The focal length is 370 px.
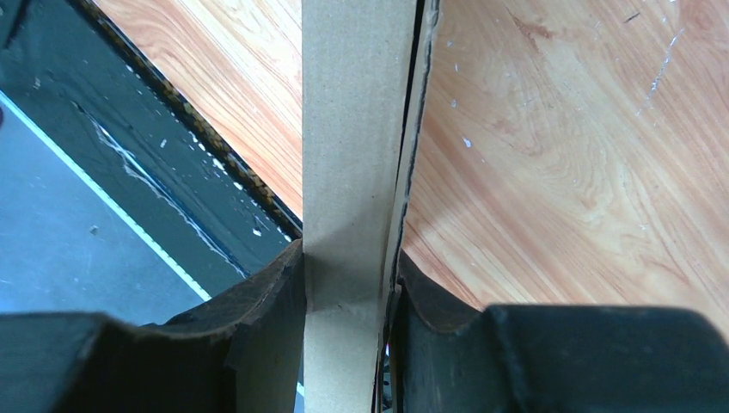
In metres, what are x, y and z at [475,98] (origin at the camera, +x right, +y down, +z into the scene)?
(0.070, -0.064, 0.224)

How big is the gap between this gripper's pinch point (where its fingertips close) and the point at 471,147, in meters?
0.129

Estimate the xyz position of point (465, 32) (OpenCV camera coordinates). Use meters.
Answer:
(0.060, -0.099, 0.211)

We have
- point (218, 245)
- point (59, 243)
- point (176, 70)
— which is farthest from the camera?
point (59, 243)

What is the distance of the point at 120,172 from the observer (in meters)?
0.322

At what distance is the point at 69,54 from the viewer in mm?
288

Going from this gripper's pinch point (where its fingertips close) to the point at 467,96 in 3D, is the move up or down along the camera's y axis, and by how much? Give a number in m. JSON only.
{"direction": "up", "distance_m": 0.084}

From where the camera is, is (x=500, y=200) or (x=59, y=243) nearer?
(x=500, y=200)

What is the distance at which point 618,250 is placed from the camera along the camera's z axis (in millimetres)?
239

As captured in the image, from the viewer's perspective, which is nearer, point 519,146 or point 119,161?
point 519,146

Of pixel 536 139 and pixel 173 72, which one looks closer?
pixel 536 139

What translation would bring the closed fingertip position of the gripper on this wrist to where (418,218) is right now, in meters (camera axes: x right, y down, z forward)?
(0.047, -0.008, 0.118)

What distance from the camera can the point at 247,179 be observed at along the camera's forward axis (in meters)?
0.309

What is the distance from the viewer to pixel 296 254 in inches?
4.94

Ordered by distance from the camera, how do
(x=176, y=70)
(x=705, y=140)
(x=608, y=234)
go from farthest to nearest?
(x=176, y=70) → (x=608, y=234) → (x=705, y=140)

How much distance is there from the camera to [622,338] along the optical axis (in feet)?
0.107

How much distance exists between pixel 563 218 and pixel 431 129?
105 millimetres

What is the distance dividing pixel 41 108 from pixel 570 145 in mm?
415

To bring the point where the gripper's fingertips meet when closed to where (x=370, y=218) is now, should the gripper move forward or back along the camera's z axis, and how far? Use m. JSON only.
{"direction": "back", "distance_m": 0.039}

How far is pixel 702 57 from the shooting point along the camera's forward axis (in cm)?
18.8

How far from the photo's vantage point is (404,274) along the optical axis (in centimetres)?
10.5

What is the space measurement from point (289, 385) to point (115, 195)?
0.308 m

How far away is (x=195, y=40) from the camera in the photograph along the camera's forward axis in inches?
10.11

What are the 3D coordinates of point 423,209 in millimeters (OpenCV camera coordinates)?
(45, 4, 263)

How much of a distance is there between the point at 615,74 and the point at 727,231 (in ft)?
0.388

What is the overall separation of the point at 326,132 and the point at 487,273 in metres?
0.210

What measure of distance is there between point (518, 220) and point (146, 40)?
0.294 metres
